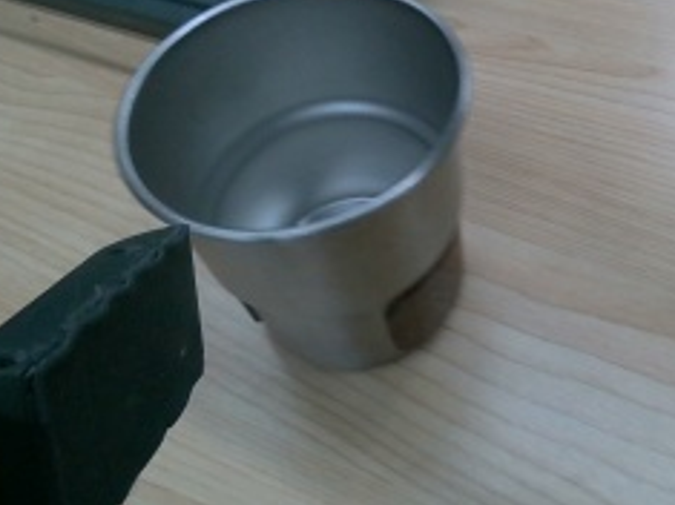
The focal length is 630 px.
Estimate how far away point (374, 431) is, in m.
0.175
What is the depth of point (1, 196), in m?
0.240
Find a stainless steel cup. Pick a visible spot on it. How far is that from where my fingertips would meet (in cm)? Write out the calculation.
Where the fingertips would meet: at (476, 248), depth ~ 11.2 cm
Stainless steel cup: at (294, 104), depth ~ 18.1 cm
Forward = object depth - fingertip depth = 18.1 - 11.2 = 6.9 cm
Right of the fingertips ~ -4.7 cm
Down from the fingertips ~ -3.8 cm
Straight-line distance = sqrt(forward**2 + right**2 + down**2) = sqrt(6.9**2 + (-4.7)**2 + (-3.8)**2) = 9.2 cm
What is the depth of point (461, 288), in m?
0.198
